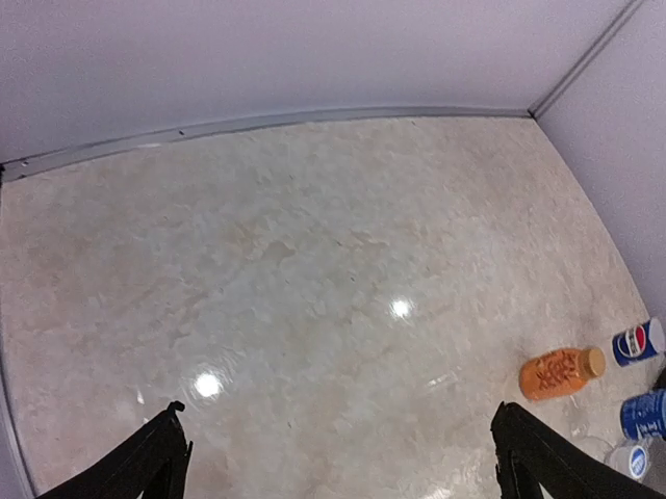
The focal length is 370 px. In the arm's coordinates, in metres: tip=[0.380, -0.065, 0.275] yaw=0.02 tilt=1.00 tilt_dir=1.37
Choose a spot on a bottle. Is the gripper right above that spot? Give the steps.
Bottle: at (558, 373)
Spot straight below the gripper: (250, 433)
Error right in the picture ≈ 0.358 m
Error up in the picture ≈ 0.044 m
Picture right, in the arm's axes = (cos(yaw), sin(yaw)) = (cos(0.02), sin(0.02)) = (1.000, 0.020)
Picture up, in the arm's axes = (-sin(yaw), cos(yaw)) = (-0.020, 1.000)
Move = error right × picture right + error up × picture up = 0.358 × (1.000, 0.020) + 0.044 × (-0.020, 1.000) = (0.357, 0.051) m
New position = tip + move = (0.380, -0.065) + (0.357, 0.051) = (0.737, -0.014) m
Length of the move = √(0.357² + 0.051²) = 0.361 m
Lined up (within 0.02 m)? 0.361 ≥ 0.02, so no
